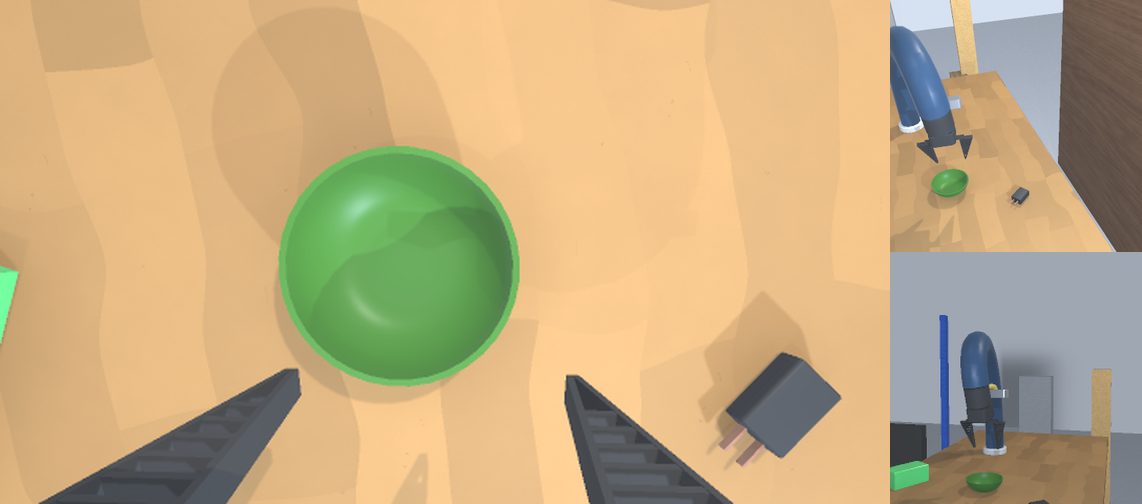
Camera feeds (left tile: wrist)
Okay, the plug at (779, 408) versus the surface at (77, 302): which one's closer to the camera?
The plug at (779, 408) is in front.
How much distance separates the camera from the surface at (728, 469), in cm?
The camera is 24.4 cm from the surface at (728, 469).
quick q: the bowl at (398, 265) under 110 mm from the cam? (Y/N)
N
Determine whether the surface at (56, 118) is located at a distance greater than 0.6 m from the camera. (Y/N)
N
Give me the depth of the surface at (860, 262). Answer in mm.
Around 240 mm.
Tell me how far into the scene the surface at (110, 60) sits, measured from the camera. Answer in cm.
Close to 25.7 cm.
